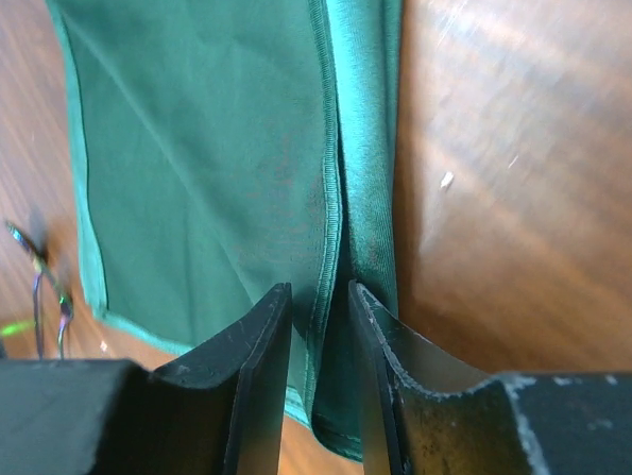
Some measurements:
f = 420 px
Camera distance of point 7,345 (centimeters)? Close to 47.9 centimeters.
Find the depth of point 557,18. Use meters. The depth is 0.102 meters.
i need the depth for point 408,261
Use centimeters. Point 408,261 sits about 13.9 centimeters away.
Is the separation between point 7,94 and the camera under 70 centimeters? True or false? True.
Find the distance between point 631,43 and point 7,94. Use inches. They're about 16.7 inches apart.
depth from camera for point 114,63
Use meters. About 0.225 meters from the camera.
